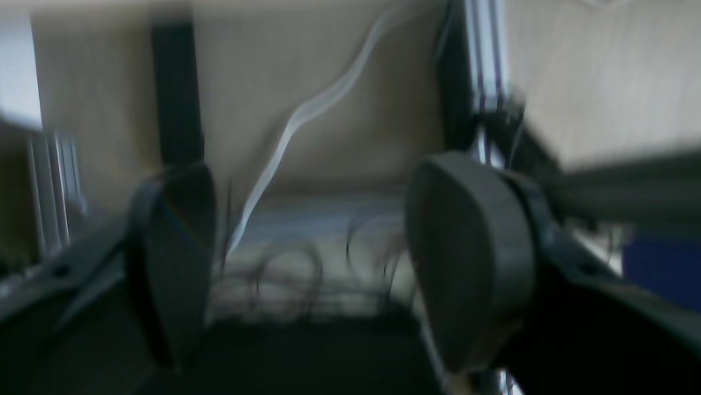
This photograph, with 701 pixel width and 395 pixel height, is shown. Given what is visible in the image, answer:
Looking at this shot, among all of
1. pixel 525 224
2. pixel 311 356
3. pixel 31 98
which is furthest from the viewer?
pixel 31 98

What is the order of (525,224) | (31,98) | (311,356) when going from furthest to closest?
(31,98) → (311,356) → (525,224)

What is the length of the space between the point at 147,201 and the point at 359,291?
86.0 cm

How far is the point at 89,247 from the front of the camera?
0.264ft

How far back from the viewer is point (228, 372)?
0.596 meters

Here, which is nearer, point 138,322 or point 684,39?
point 138,322

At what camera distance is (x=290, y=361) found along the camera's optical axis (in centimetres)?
61.5

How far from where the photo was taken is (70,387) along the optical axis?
0.225 ft

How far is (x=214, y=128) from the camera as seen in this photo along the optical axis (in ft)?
3.078

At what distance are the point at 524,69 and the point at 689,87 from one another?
1.015 ft

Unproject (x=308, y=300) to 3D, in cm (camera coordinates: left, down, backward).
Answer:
(8.3, 20.4, -93.1)

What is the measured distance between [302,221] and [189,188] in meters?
0.827

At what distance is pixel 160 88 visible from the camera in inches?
36.94

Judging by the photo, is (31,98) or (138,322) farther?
(31,98)

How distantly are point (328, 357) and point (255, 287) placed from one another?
356mm

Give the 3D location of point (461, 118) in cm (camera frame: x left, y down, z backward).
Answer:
(-19.8, -14.0, -88.2)

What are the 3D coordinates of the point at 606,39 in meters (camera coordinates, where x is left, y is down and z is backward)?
(-0.487, -0.299, -0.947)

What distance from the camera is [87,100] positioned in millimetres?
956

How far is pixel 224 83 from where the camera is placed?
94.0cm

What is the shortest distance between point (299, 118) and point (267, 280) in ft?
1.057

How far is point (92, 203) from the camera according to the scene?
951 millimetres

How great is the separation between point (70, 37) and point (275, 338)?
740mm
